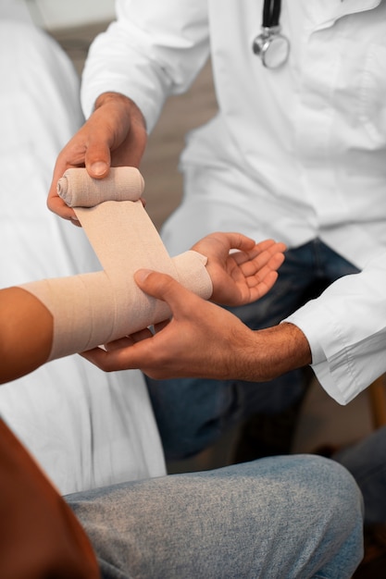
From where the picture was taken, the stethoscope chest piece is about 121 cm away.
The distance from the camera to the beige bandage at (118, 260) is 101 cm.
Of the point at (214, 182) and the point at (317, 343), the one in front from the camera's view is the point at (317, 343).
As for the point at (89, 182) and the point at (252, 15), the farther away is the point at (252, 15).
Straight-line distance, the beige bandage at (118, 260) to the stethoscope chest piece at (271, 47): 38 cm.
Measured point to point, the point at (89, 182) and the point at (252, 15) are 36 cm apart.
